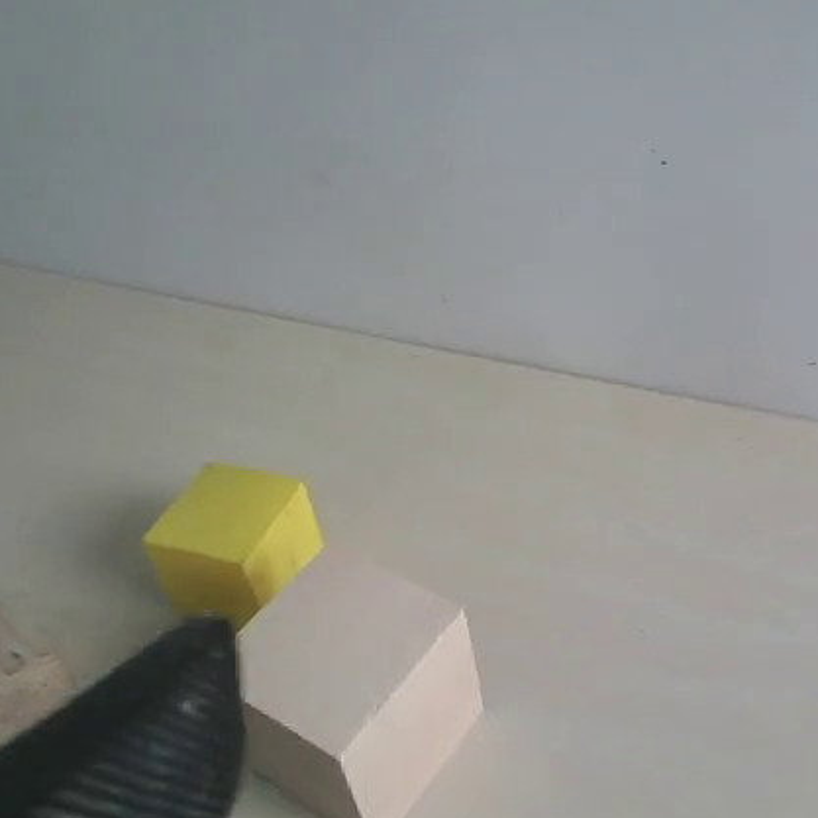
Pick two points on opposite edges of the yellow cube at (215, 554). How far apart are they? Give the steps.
Actual span ~ 9.3 cm
Edge pixels: (170, 600), (291, 479)
Span in the image = sqrt((291 - 170)**2 + (600 - 479)**2) = 171 px
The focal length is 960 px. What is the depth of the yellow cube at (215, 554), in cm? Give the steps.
Depth = focal length * actual span / span in the image = 960 * 9.3 / 171 = 52.2 cm
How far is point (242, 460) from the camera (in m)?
0.610
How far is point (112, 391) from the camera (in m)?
0.670
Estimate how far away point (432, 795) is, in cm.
43.8
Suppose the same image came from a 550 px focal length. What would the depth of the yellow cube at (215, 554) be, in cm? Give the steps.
Depth = focal length * actual span / span in the image = 550 * 9.3 / 171 = 29.9 cm
